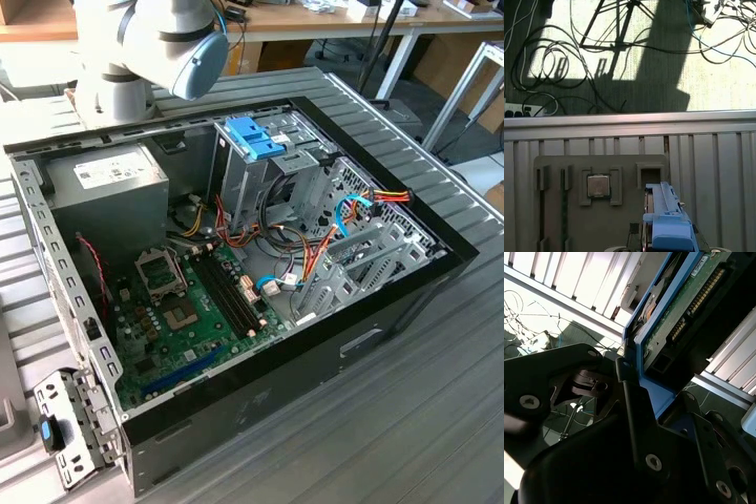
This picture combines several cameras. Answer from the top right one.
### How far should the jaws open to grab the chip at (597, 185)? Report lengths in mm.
about 33mm

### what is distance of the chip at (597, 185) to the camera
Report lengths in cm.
about 38.9cm

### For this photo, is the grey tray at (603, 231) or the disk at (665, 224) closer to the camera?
the disk

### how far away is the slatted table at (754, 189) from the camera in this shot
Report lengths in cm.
about 42.2cm

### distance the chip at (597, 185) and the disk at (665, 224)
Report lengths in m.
about 0.283m

